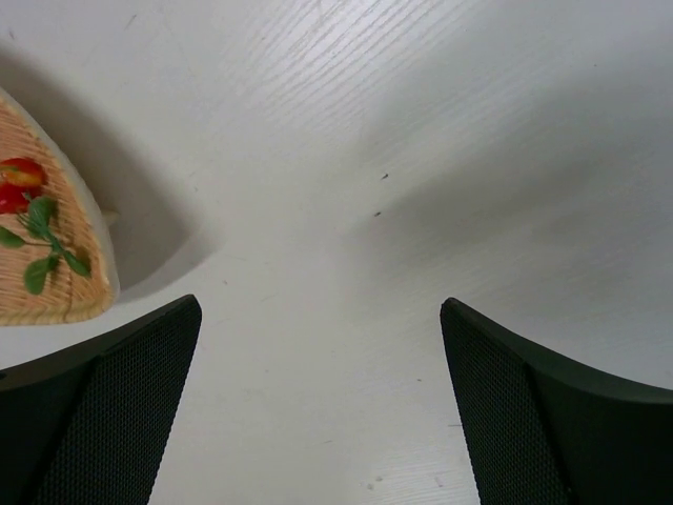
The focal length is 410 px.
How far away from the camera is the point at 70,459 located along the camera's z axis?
0.08 meters

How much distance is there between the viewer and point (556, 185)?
0.19m

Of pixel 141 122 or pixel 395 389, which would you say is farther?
pixel 395 389

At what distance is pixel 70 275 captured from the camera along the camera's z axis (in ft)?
1.06

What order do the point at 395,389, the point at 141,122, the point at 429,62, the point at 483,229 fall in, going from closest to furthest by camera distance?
the point at 429,62 → the point at 483,229 → the point at 141,122 → the point at 395,389

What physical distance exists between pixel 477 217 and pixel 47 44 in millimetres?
273

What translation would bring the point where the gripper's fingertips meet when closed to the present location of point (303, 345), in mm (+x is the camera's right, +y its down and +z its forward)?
(-18, 45, 144)

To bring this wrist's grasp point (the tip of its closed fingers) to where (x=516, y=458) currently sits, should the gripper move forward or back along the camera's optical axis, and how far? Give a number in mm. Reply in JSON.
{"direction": "back", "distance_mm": 61}

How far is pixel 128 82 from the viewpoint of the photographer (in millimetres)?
241

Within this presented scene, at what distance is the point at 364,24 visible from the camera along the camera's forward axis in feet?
0.61

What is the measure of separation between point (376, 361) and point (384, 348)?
14mm

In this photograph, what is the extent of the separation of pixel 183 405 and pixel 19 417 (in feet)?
1.16

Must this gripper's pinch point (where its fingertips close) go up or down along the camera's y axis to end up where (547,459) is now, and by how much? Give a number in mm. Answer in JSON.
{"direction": "down", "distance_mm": 20}

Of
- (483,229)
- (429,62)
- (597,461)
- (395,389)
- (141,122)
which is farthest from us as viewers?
(395,389)

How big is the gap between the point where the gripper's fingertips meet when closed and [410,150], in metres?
0.10

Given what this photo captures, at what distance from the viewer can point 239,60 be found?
0.21 metres

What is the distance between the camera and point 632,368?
21.6 cm

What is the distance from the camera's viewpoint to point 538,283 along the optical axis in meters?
0.21

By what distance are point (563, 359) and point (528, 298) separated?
13.7 cm

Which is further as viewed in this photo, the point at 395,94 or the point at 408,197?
the point at 408,197

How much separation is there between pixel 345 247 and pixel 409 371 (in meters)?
0.10

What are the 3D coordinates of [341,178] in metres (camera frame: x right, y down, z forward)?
(0.002, -0.044, 0.224)

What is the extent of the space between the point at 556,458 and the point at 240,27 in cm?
21.9

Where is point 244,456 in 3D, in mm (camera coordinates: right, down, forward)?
(-88, 189, 392)

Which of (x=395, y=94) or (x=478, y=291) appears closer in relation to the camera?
(x=395, y=94)

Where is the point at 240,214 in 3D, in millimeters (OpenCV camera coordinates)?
(-61, -28, 258)

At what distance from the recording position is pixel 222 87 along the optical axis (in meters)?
0.22
